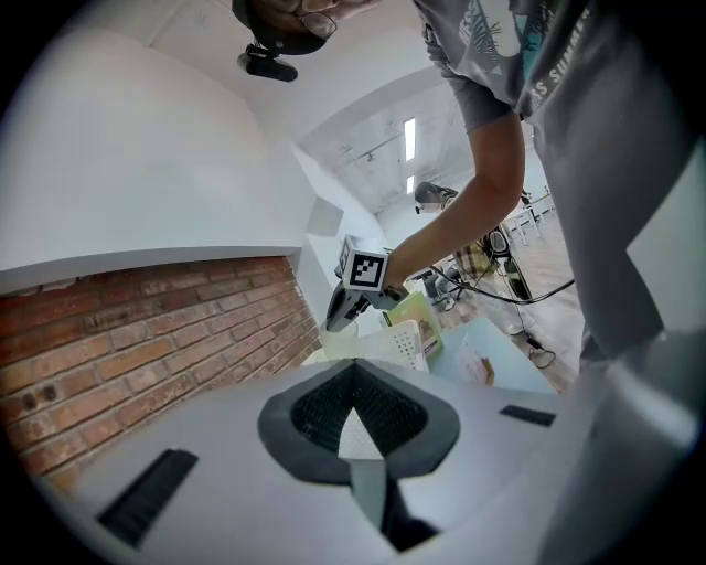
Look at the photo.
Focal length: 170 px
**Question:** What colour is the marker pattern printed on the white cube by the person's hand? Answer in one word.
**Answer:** Black

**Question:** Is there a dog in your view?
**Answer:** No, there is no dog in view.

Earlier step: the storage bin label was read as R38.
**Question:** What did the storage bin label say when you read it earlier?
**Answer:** It said R38.

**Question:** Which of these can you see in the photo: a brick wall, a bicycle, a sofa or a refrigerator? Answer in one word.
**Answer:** Brick

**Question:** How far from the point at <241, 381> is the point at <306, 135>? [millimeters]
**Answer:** 1330 millimeters.

